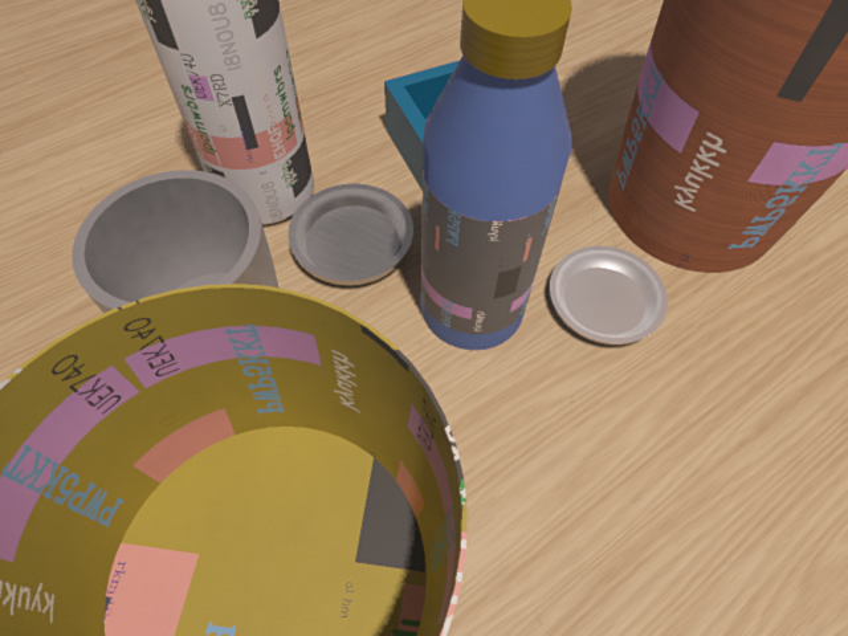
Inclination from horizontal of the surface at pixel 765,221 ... 86 degrees
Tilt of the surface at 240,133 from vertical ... 0 degrees
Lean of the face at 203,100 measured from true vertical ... 0 degrees
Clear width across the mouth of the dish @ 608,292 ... 2.0 in
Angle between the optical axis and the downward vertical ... 31 degrees
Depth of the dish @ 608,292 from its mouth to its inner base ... 0.3 in
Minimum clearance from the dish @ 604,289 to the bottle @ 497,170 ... 0.4 in
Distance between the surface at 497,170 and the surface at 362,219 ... 5.6 in
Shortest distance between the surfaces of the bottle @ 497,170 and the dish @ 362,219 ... 0.6 in
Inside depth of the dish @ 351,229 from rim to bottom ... 0.4 in
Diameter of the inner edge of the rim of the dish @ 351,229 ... 2.2 in
